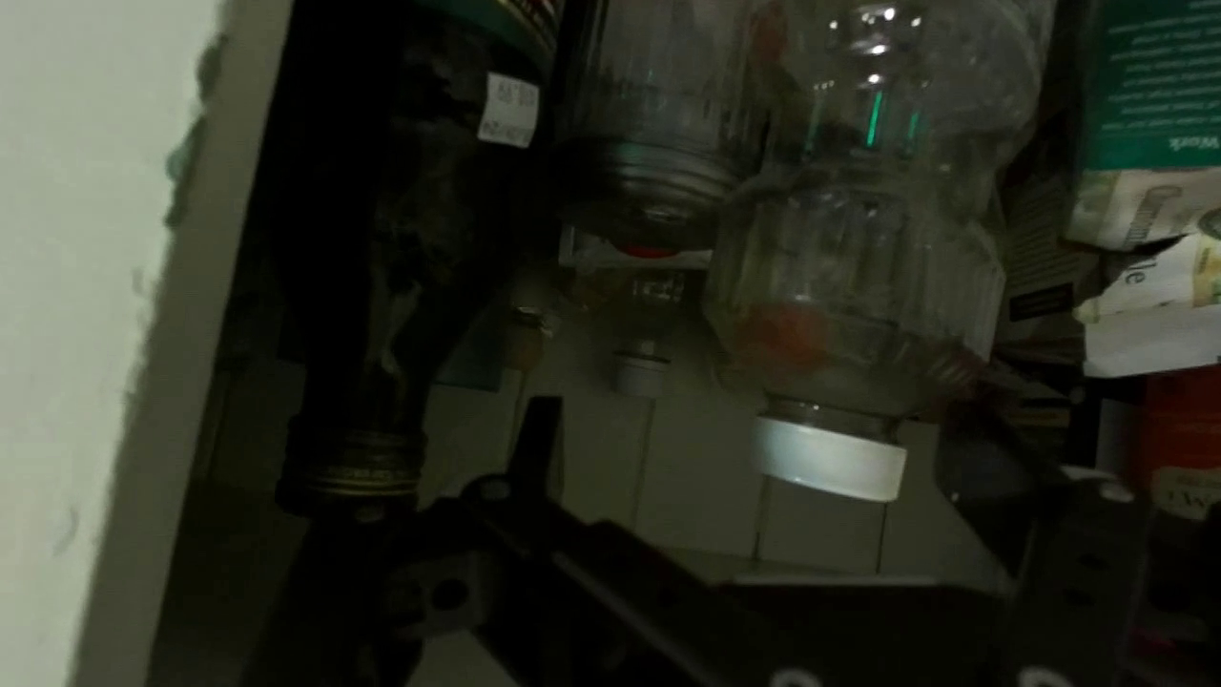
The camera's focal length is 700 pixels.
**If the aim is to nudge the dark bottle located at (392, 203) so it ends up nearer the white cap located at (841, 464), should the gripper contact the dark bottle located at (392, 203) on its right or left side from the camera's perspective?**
left

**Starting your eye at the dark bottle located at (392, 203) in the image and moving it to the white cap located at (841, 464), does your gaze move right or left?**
right

